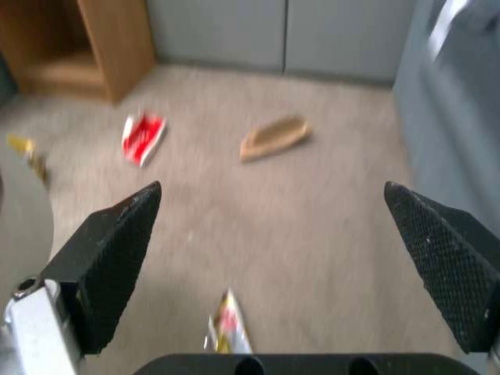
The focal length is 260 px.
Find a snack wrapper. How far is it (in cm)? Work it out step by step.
Location: (226, 337)
Edge pixels: (208, 330), (242, 320)
Span in the image = sqrt((242 - 208)^2 + (330 - 320)^2) = 35 px
Real span: about 5.7 cm
Distance from the camera = focal length * real span / span in the image = 260 * 5.7 / 35 = 42.3 cm
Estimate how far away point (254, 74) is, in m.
1.007
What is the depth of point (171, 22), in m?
1.029
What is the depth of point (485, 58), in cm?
38.2
